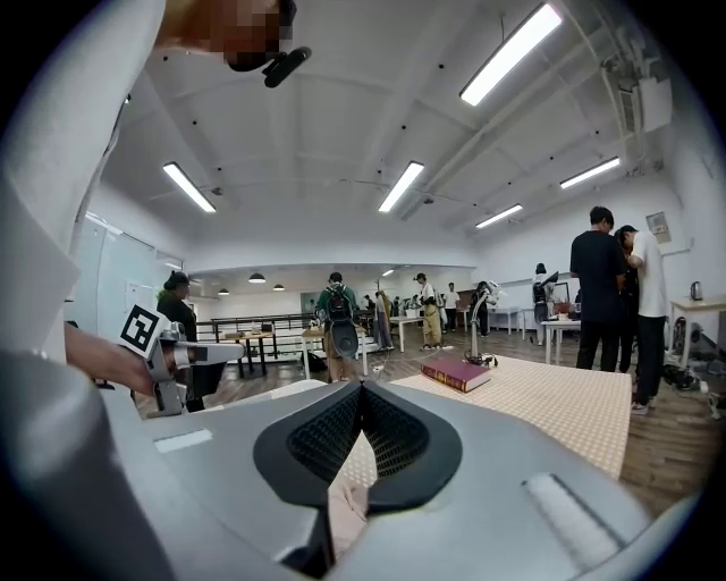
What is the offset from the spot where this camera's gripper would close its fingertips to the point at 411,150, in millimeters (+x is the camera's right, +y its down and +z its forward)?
(791, -2390, 2202)

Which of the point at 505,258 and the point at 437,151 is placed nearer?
the point at 437,151

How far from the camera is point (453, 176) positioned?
2542mm

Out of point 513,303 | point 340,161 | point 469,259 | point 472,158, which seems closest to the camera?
point 472,158

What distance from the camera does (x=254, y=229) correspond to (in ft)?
10.867

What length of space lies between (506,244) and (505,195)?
1370 mm

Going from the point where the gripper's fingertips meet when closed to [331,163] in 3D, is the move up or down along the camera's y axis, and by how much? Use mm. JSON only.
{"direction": "up", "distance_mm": 2294}

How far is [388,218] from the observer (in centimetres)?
420.6

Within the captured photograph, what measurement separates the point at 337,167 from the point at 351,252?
1765mm

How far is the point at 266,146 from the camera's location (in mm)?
1976

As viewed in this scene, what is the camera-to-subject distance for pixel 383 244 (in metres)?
4.049

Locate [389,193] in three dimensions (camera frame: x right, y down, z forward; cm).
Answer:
(39.3, -149.2, 238.2)

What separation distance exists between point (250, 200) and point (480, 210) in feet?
18.081

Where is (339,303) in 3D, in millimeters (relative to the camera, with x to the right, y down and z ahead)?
(-306, 153, 2164)

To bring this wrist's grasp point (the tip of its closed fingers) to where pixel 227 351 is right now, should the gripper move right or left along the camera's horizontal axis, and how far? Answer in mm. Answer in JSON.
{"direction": "left", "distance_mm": 213}

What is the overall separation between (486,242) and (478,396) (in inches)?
208.87

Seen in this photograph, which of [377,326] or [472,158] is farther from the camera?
[377,326]

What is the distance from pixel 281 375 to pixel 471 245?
5951 mm

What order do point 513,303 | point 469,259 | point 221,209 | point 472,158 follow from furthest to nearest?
point 469,259
point 513,303
point 221,209
point 472,158

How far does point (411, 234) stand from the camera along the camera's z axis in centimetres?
432.0

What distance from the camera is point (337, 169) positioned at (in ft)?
8.927

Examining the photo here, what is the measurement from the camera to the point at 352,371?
2722 millimetres

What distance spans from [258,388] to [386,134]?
13.486ft

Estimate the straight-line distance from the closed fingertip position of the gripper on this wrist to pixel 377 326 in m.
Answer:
3.607

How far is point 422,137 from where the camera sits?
2.034 meters

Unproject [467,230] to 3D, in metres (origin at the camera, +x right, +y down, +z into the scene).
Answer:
(3.257, -1.900, 4.720)

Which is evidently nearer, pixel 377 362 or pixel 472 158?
pixel 472 158
